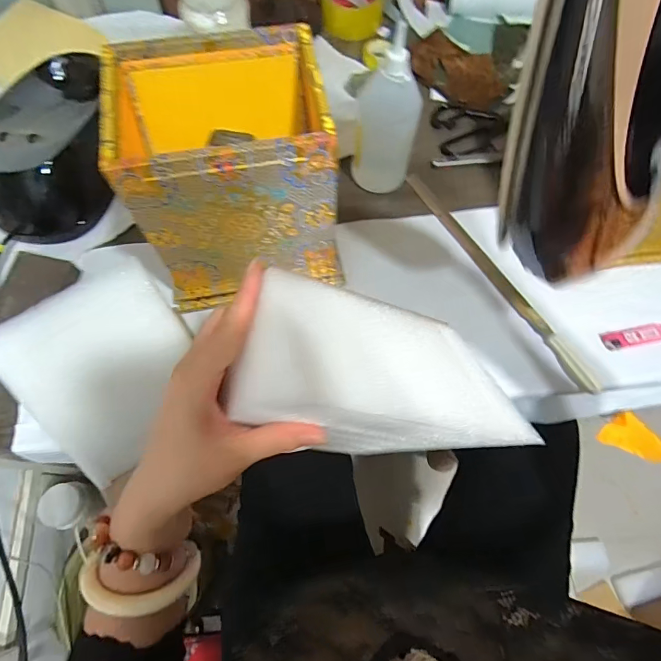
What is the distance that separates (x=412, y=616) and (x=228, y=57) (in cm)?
48.0

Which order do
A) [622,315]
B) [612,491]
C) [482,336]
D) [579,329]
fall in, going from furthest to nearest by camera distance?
[612,491] → [579,329] → [622,315] → [482,336]

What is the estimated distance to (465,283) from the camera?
51.6cm

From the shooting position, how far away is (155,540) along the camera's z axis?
10.51 inches

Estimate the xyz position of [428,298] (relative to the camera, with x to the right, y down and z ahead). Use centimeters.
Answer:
(12.9, -4.2, 53.6)

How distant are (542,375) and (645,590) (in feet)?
3.040

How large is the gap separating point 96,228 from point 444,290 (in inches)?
18.41

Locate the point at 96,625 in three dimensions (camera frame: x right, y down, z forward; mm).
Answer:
(-164, 207, 284)

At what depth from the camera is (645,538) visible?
1.079m

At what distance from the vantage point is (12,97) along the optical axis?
0.564m

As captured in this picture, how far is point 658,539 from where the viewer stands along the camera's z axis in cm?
106.1

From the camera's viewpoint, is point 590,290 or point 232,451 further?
point 590,290

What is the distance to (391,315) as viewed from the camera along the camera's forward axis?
0.968ft

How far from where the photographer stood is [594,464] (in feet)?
3.824

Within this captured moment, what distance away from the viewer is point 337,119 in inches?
23.50

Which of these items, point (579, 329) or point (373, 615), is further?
point (579, 329)

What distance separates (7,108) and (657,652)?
2.787 ft

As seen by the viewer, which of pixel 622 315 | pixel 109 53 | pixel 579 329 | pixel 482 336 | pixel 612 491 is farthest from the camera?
pixel 612 491

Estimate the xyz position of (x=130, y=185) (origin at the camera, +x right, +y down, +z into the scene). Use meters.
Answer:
(-0.160, -0.116, 0.332)

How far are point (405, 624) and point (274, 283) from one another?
23.0 cm

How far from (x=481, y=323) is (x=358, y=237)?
0.194m

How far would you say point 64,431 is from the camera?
1.326ft

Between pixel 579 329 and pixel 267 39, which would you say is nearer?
pixel 267 39
